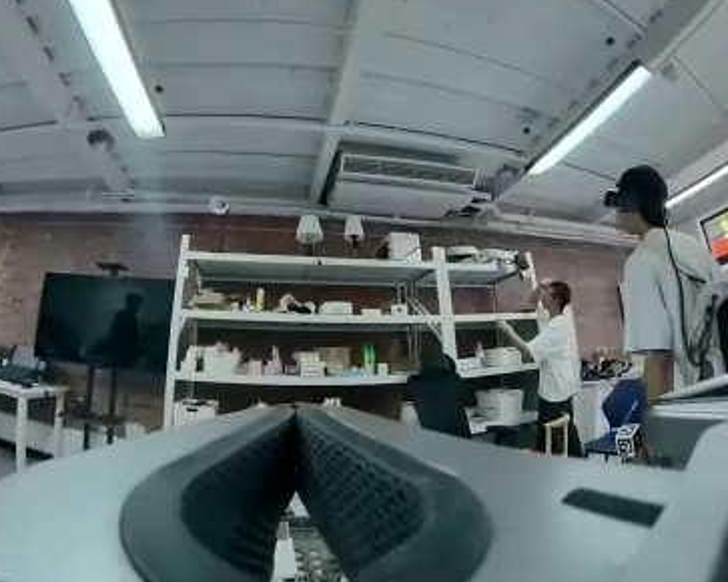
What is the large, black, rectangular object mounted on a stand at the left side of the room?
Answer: A television screen
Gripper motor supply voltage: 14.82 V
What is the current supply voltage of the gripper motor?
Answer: The gripper motor supply voltage is 14.82 V.
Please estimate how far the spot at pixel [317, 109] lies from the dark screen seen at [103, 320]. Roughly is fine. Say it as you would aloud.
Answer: eight feet
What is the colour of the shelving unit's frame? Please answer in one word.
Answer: White
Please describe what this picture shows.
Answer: The picture shows an indoor workspace with two people, tall shelves holding assorted items and a brick wall, viewed from behind a pair of dark gripper fingers.
